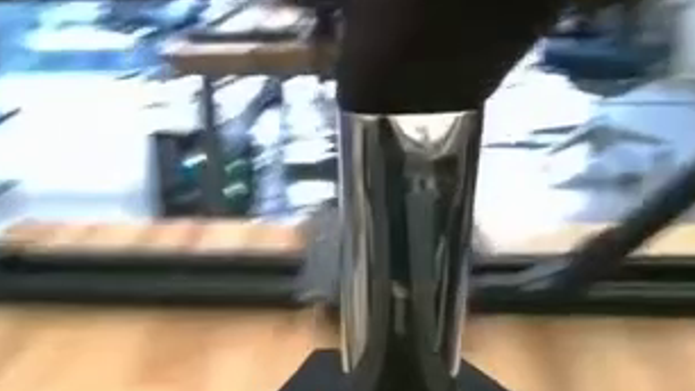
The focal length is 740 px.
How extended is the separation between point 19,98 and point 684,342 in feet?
12.984

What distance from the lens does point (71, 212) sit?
9.954 ft

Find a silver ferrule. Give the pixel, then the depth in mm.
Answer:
(394, 230), 75 mm

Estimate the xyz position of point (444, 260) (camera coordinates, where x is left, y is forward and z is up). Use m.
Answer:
(-0.010, 0.077, -0.007)

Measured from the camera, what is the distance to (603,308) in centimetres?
56.0

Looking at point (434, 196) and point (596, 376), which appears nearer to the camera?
point (434, 196)

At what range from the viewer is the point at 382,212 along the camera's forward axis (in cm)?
7.5

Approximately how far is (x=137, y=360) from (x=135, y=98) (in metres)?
3.576

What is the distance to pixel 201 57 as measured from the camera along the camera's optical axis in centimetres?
175.8

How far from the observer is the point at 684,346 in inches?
20.46

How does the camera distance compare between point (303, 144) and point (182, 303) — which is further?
point (303, 144)

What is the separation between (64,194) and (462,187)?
3412 mm

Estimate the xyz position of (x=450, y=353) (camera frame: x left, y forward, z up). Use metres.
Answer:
(-0.011, 0.081, -0.018)

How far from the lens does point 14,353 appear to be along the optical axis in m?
0.522

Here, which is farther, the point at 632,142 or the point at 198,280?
the point at 632,142

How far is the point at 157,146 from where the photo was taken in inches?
93.46

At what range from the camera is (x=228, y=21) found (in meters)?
2.116

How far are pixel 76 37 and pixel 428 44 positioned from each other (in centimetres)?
408.1
